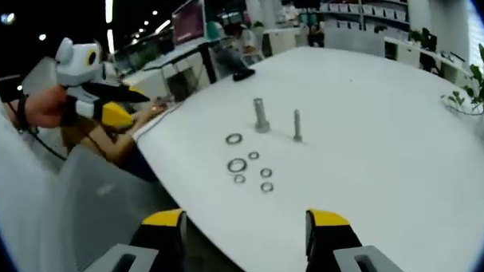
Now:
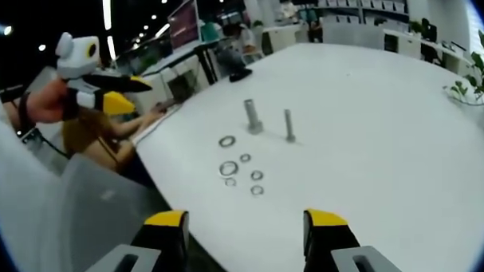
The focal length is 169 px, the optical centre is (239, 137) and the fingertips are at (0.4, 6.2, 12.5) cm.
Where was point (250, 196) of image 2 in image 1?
[260, 193]
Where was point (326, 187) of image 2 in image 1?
[332, 186]
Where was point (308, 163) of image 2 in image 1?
[315, 163]
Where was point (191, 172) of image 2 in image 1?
[198, 168]
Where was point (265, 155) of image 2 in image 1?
[273, 154]
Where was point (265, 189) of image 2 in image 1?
[274, 186]
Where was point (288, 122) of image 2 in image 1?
[296, 122]
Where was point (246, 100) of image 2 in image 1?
[256, 99]
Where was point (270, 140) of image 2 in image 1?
[278, 139]
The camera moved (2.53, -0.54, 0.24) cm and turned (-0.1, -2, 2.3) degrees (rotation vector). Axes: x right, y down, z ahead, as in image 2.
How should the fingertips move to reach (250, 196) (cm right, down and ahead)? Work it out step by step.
Match in image 1: (260, 193)
Lens distortion: small
With the camera's turn undone = (260, 193) rotated by (0.1, 2, -2.3) degrees = (268, 192)
Disparity in x = 268 - 250 = 18 px
Pixels from centre = 268 - 239 = 29 px
Depth = (focal length * move right - pixels from centre * move ahead) / disparity = (169 * 2.53 - 29 * 0.24) / 18 = (427.57 - 6.96) / 18 = 420.61 / 18 = 23.4 cm
Right of the camera ~ 1.6 cm
Down from the camera ~ 8.5 cm
From the fingertips = (right, down, depth) - fingertips = (1.6, 8.5, 23.4) - (0.4, 6.2, 12.5) = (1.2, 2.3, 10.9) cm
Would the fingertips close on that exact spot? no
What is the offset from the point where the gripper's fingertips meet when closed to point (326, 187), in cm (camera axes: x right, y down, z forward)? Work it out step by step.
Match in image 1: (332, 186)
Lens distortion: too large to triangulate
Depth ~ 19.9 cm
Right of the camera ~ 11.7 cm
Down from the camera ~ 6.8 cm
From the fingertips = (right, down, depth) - fingertips = (11.7, 6.8, 19.9) - (0.4, 6.2, 12.5) = (11.3, 0.6, 7.4) cm
Would the fingertips close on that exact spot? no
